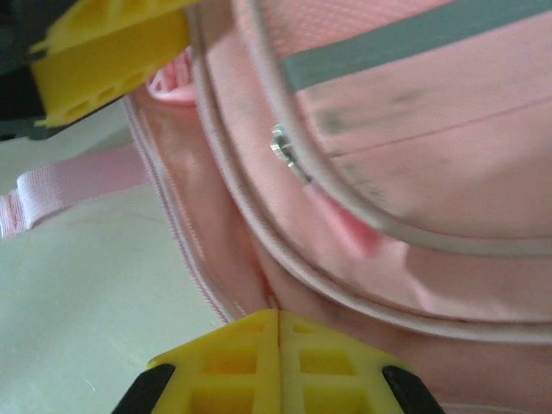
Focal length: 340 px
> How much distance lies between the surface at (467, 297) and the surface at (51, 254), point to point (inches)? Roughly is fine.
~8 in
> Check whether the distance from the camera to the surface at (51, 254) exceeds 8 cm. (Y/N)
Y
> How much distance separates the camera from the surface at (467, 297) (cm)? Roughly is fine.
~10 cm
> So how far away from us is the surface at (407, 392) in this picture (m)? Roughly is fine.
~0.06 m
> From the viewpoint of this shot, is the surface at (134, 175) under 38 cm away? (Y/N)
Y
